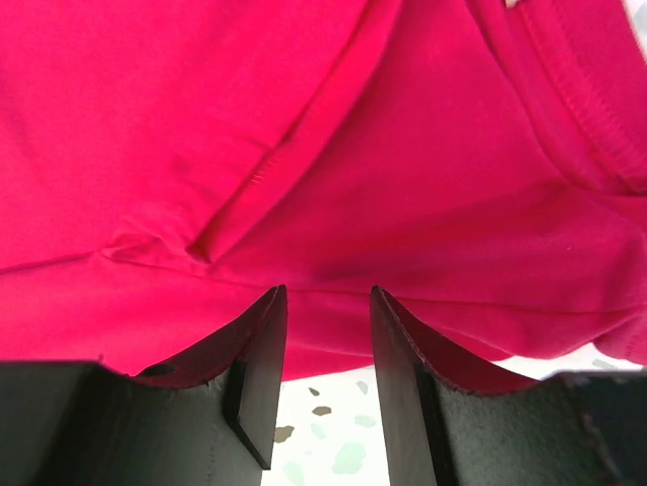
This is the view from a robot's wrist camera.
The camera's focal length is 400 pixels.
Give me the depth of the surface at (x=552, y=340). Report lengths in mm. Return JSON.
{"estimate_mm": 156}
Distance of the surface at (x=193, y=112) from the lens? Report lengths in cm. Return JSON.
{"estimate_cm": 16.5}
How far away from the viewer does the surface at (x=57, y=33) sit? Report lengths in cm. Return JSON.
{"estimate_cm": 16.6}
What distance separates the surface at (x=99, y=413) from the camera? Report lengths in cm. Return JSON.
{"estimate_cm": 3.6}
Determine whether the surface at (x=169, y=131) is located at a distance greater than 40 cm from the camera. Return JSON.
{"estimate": false}
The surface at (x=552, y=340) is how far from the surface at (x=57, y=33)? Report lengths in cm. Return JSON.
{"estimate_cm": 23.6}
